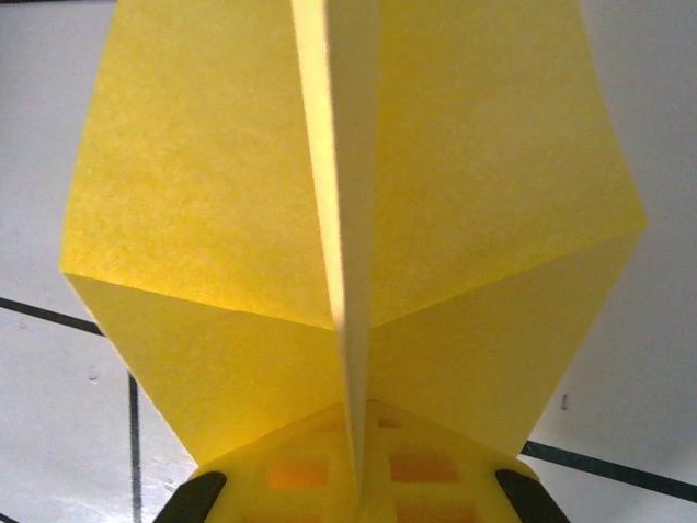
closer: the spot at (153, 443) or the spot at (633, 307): spot at (633, 307)
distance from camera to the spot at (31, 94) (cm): 13
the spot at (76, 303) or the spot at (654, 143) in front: spot at (654, 143)
